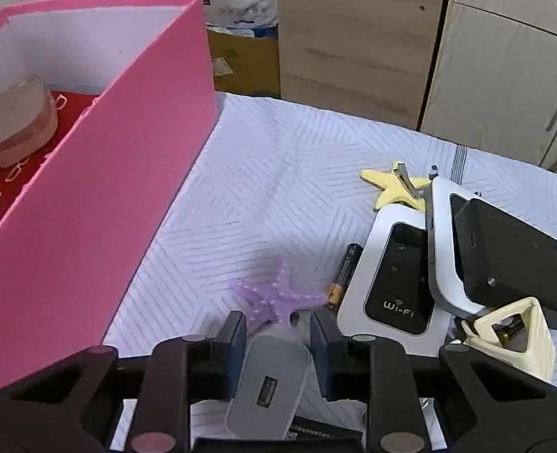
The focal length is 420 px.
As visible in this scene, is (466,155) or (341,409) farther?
(466,155)

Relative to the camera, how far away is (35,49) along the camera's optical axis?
0.312 meters

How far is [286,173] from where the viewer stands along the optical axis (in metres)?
0.285

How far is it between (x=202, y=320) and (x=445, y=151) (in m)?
0.215

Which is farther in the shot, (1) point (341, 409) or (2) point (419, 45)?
(2) point (419, 45)

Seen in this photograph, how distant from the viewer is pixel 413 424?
61 mm

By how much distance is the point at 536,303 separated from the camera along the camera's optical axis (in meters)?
0.161

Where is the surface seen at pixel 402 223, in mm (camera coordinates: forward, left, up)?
(239, -72, 2)

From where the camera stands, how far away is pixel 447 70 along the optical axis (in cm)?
100.2

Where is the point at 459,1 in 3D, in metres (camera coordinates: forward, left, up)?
(0.841, -0.435, 0.539)

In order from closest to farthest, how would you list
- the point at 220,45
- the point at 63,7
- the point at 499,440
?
the point at 499,440, the point at 63,7, the point at 220,45

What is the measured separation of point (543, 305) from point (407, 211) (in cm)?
9.9

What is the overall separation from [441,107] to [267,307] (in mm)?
1065

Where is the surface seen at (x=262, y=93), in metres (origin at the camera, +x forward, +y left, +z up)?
(1.467, 0.059, 0.478)

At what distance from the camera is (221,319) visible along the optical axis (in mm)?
218

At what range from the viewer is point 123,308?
22.3cm

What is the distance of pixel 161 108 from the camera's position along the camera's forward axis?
22.9 centimetres

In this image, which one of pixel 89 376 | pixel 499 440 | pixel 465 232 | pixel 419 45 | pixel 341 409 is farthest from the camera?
pixel 419 45

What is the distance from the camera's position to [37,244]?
15.0 cm

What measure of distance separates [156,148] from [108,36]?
0.136 m

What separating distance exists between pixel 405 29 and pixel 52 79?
0.927 metres

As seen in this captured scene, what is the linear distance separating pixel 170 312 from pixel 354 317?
0.098 m

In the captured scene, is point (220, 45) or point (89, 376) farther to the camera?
point (220, 45)
